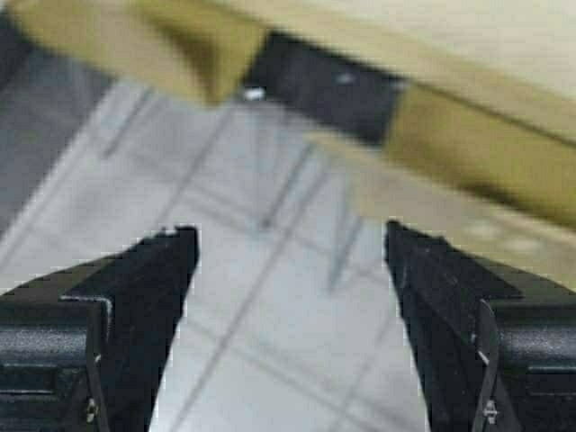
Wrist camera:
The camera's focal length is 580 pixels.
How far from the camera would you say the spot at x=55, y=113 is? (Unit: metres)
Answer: Roughly 1.48m from the viewpoint.
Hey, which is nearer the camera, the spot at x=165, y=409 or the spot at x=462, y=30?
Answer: It looks like the spot at x=462, y=30 is nearer.
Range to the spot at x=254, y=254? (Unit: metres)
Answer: 1.30m or so.
